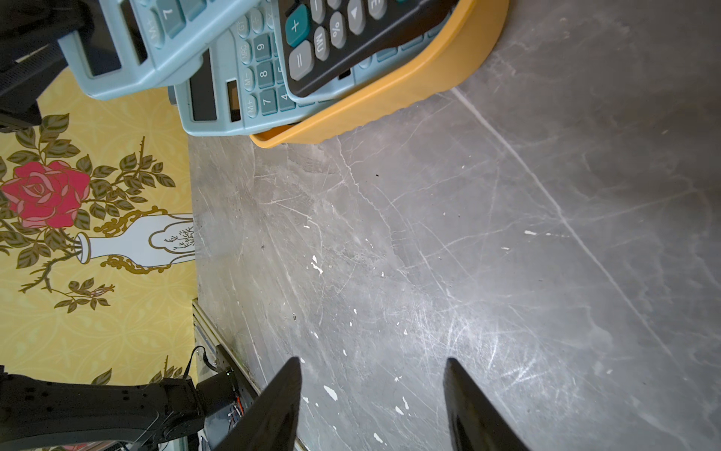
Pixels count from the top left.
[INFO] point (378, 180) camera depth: 9.4 in
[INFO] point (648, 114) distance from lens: 4.9 in
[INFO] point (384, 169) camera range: 9.2 in
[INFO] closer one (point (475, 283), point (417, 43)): point (417, 43)
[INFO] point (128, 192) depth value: 23.4 in
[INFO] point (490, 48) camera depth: 6.2 in
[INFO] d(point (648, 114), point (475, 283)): 4.9 in
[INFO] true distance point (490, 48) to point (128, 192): 30.6 in
